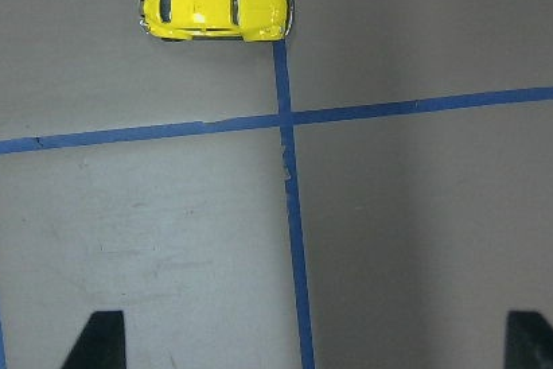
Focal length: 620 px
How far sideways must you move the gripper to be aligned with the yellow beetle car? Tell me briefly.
It comes to 7.0 cm left.
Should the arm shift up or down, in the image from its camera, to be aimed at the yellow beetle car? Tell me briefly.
Needs to go up.
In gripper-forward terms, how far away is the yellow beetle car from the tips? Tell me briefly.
Something like 30.2 cm.
